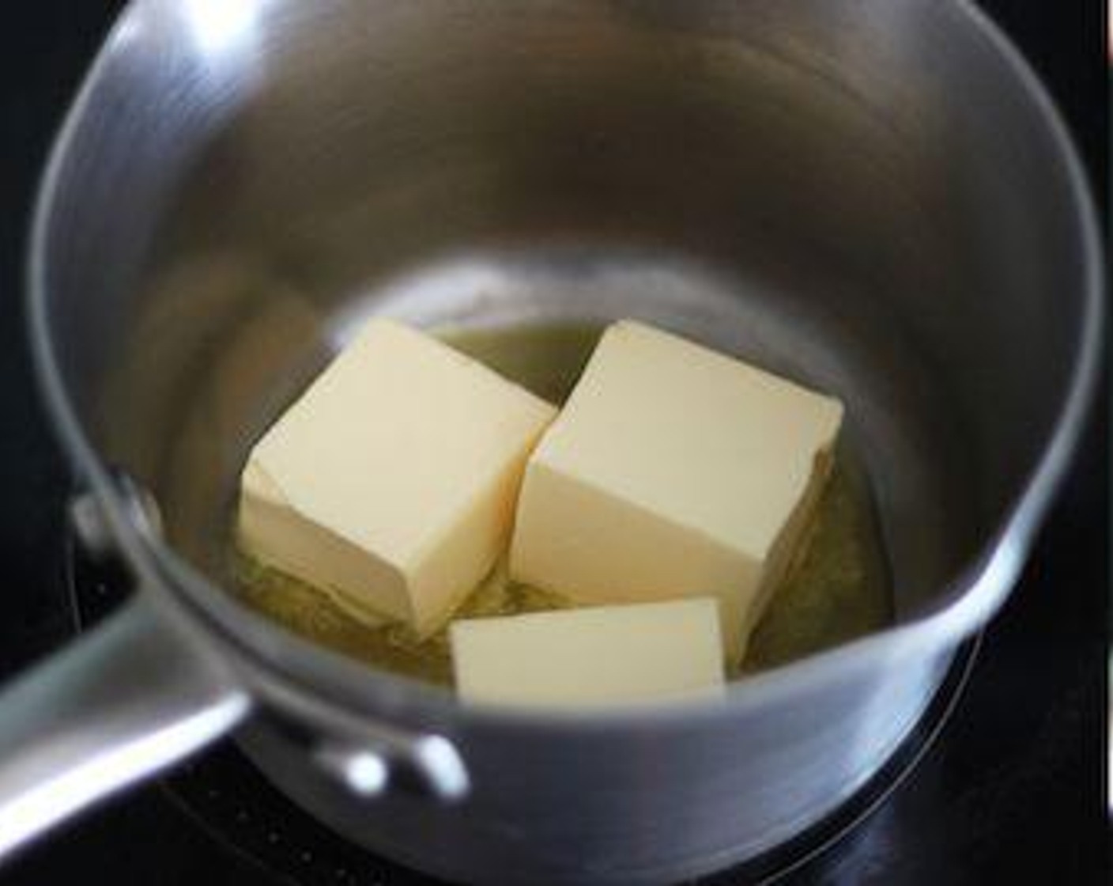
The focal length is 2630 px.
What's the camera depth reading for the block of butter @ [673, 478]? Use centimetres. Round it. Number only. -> 46
